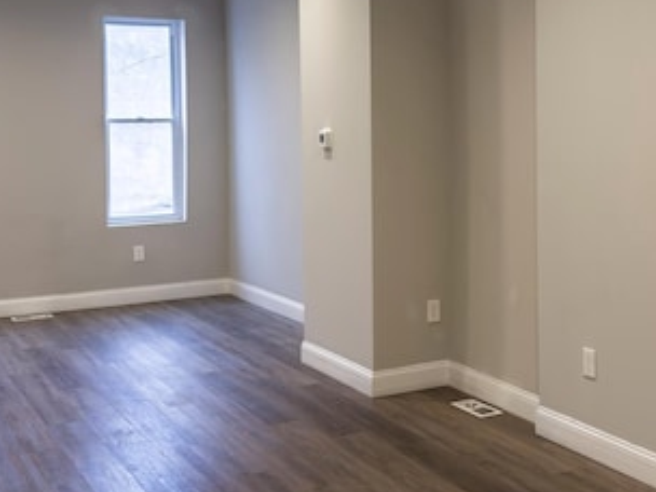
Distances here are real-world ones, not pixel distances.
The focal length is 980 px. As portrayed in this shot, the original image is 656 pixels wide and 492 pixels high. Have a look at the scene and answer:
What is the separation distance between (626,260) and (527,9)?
4.27 feet

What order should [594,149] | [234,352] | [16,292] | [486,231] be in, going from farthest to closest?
[16,292] > [234,352] > [486,231] > [594,149]

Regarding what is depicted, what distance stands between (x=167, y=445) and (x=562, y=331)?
5.77 ft

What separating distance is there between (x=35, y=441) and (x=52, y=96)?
3.44m

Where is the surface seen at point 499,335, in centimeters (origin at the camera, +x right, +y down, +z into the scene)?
(83, 43, 470)

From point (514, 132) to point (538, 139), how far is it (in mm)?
345

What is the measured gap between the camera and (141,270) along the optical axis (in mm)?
7706

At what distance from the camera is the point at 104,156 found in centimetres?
749

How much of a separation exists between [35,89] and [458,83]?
364cm

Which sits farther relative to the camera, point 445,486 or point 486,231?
point 486,231

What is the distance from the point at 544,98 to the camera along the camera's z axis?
13.2ft

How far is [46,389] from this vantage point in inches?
211

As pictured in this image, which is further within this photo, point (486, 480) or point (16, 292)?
point (16, 292)

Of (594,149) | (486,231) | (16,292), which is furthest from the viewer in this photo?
(16,292)

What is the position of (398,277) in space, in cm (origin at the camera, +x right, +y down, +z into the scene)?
(36, 15, 493)

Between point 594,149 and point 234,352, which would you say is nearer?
point 594,149

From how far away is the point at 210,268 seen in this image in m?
7.93

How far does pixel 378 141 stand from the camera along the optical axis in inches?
189

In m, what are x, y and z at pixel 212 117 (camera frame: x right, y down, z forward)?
(-0.90, -1.02, 7.77)

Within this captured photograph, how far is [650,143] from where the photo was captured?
3491mm

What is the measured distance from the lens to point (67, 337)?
660 centimetres

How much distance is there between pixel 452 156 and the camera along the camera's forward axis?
496 centimetres

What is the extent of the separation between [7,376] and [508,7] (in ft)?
11.1
